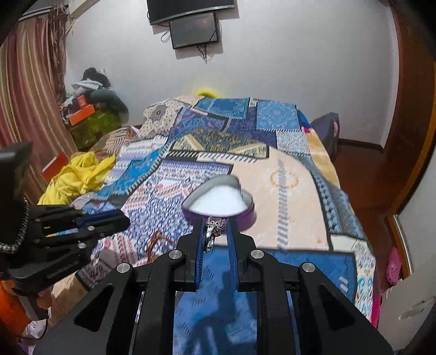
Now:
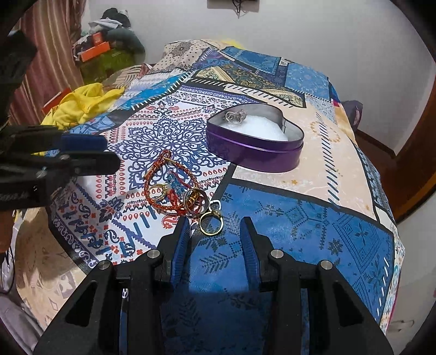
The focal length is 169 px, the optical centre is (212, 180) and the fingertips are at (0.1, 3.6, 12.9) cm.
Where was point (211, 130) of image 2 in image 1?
[186, 212]
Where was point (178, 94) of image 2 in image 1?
[161, 170]
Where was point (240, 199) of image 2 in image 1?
[210, 258]
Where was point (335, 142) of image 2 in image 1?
[292, 187]
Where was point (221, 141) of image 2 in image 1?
[194, 217]
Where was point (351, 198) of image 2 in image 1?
[301, 238]
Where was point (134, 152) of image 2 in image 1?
[136, 231]
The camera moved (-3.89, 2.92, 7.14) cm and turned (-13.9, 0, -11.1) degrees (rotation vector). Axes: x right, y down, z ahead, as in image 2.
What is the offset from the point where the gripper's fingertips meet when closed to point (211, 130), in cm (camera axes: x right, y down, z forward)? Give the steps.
In image 1: (186, 212)
Lens distortion: too large to triangulate
Estimated depth: about 16.5 cm
Right of the camera = (x - centre x) * depth / focal length = (211 - 212) * 16.5 / 169 = -0.1 cm
Down from the camera = (y - centre y) * depth / focal length = (130 - 180) * 16.5 / 169 = -4.9 cm
From the fingertips = (right, down, depth) - fingertips = (-0.1, -4.9, 16.5) - (0.1, 3.6, 12.9) = (-0.2, -8.5, 3.6) cm
Would closing now pinch that exact spot? no
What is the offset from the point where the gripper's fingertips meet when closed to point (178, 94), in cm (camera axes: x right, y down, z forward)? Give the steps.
In image 1: (161, 170)
Lens distortion: too large to triangulate
Estimated depth: about 28.5 cm
Right of the camera: about -6.3 cm
Down from the camera: about -16.2 cm
From the fingertips = (right, down, depth) - fingertips = (-6.3, -16.2, 28.5) - (0.1, 3.6, 12.9) = (-6.4, -19.8, 15.6) cm
Would closing now pinch that exact spot? no
